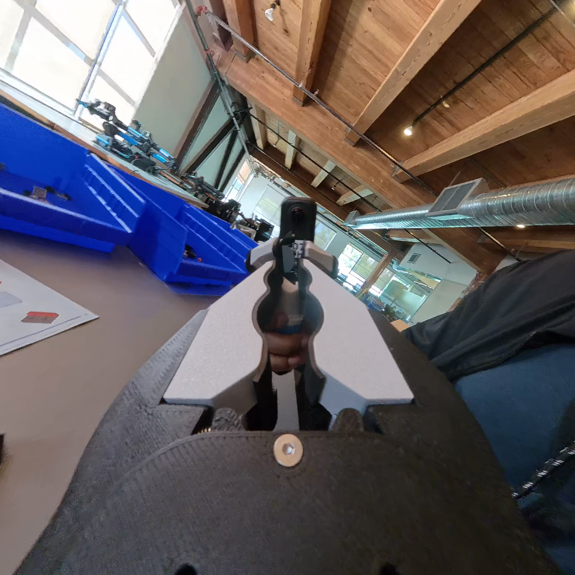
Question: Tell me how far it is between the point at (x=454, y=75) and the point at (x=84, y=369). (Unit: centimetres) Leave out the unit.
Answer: 396.8

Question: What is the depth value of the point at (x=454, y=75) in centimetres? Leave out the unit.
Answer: 264.8

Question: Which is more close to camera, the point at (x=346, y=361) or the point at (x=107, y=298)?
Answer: point at (x=346, y=361)

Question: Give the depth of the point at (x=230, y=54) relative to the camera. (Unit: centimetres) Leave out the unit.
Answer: 434.6

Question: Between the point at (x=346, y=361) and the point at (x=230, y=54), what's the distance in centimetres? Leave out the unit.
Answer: 609.0

